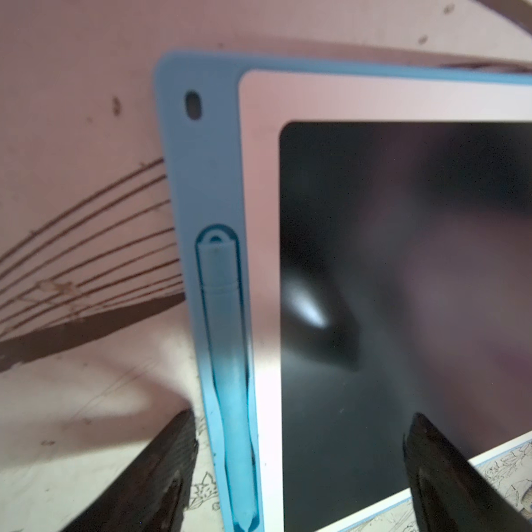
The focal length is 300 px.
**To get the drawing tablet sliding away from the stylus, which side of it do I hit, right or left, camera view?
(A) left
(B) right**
A

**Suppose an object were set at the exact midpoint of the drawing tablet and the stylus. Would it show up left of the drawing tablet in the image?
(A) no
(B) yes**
B

